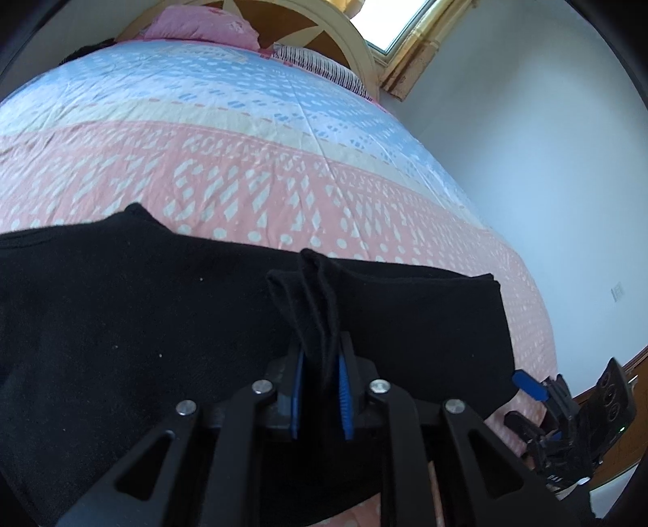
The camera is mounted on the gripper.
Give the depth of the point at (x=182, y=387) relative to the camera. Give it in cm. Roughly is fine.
Approximately 8 cm.
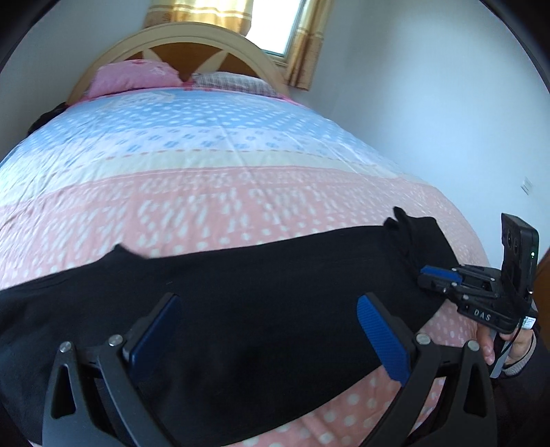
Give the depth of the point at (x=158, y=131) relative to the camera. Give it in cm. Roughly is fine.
Approximately 38 cm.
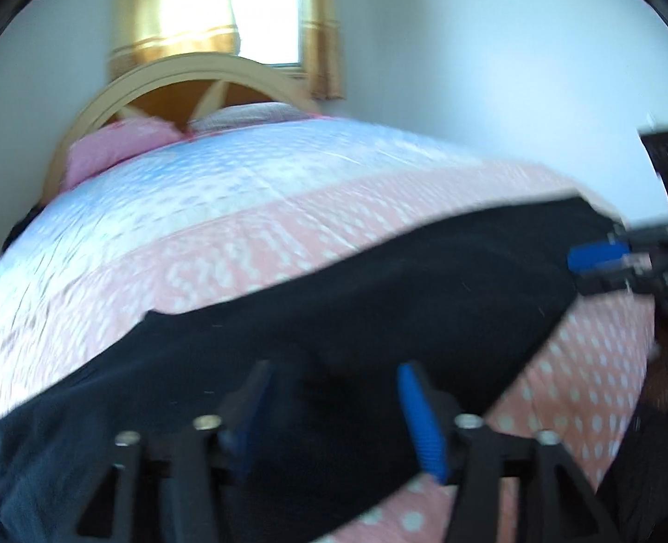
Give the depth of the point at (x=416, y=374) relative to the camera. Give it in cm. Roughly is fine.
Approximately 10 cm.
